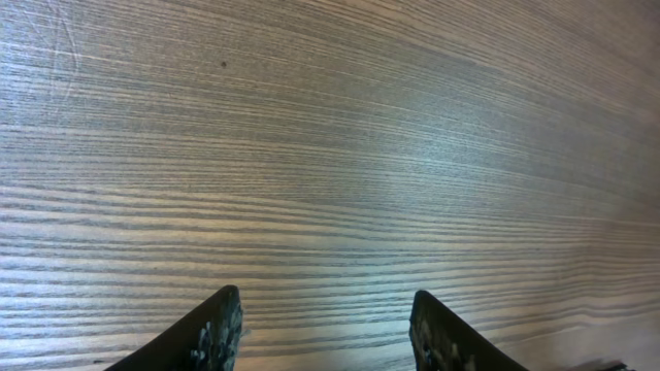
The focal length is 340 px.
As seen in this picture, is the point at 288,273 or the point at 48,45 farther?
the point at 288,273

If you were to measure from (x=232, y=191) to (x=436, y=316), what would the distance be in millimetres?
153

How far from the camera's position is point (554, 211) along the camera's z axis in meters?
0.348

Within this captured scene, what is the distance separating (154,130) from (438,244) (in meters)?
0.230

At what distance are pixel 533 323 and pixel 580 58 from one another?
287 millimetres

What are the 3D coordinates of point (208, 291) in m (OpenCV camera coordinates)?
(-0.076, 0.065, 0.208)

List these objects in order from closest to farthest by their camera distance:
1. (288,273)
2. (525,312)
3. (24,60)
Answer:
(24,60) < (288,273) < (525,312)

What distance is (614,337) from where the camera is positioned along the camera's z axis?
48.3cm

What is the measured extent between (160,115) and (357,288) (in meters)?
0.180

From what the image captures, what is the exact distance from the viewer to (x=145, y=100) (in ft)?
0.565

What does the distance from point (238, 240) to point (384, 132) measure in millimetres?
123

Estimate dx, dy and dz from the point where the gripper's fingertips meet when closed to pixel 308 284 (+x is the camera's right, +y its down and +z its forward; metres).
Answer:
(-0.015, 0.037, 0.144)

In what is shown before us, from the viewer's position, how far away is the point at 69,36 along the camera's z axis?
0.154 metres

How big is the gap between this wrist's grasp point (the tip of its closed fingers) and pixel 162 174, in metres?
0.133

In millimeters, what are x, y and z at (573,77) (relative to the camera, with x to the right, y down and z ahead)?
(232, -104, 316)

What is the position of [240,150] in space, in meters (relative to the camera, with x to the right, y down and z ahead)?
(-0.053, -0.021, 0.198)

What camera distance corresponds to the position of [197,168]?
19.0 centimetres

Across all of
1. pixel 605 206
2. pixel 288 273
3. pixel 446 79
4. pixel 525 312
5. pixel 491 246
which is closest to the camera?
pixel 288 273

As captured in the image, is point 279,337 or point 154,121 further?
point 279,337

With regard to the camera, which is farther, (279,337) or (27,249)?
(279,337)

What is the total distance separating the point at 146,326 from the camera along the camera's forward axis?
19.7 cm

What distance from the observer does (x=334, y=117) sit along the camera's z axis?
21.9cm

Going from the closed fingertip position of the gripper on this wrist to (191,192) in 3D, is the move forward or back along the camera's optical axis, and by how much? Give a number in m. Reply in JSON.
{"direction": "forward", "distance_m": 0.096}

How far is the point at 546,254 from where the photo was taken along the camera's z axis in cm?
36.1

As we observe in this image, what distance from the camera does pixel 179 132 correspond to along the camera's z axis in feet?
0.598

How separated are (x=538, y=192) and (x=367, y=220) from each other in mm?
198

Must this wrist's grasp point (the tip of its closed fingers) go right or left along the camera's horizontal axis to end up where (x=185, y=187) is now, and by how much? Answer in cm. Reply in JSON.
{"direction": "left", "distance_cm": 8.2}
